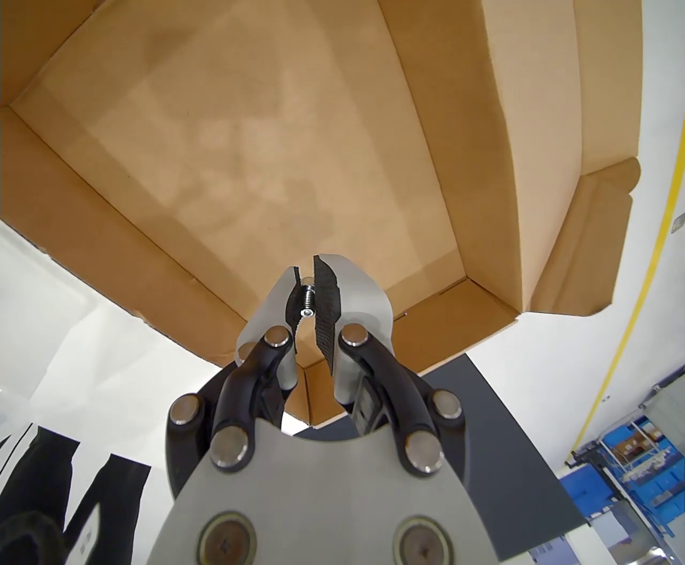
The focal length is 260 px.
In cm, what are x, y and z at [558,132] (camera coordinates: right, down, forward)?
(17.8, -10.8, 18.2)

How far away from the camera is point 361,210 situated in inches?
7.90

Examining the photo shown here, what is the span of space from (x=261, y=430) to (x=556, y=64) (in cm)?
27.0

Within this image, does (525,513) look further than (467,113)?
Yes

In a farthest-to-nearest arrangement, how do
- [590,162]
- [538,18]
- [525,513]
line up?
[525,513] > [590,162] > [538,18]

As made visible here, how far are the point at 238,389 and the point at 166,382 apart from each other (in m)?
0.258

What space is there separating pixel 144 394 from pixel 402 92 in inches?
14.41

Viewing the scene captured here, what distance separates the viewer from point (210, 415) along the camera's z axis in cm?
7.2

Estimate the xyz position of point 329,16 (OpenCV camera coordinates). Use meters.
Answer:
(0.001, -0.143, 0.136)

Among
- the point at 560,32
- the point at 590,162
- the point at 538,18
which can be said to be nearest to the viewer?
the point at 538,18

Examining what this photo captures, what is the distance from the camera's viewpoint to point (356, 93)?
0.520ft

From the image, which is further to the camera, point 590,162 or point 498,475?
point 498,475

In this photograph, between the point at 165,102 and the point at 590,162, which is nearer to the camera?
the point at 165,102

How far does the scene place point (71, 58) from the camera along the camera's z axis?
12.1cm

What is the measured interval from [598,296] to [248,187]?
287mm

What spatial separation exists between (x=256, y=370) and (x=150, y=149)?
15.5 centimetres

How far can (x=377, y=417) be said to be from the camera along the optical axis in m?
0.074

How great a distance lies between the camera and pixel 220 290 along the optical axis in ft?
0.700

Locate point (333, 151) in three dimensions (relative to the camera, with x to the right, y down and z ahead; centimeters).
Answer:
(0.3, -8.3, 17.5)

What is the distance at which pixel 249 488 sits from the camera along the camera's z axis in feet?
0.167

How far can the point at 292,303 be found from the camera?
108 mm

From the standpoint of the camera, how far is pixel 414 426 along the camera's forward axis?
6.0 cm

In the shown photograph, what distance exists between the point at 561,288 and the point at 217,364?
0.280 m
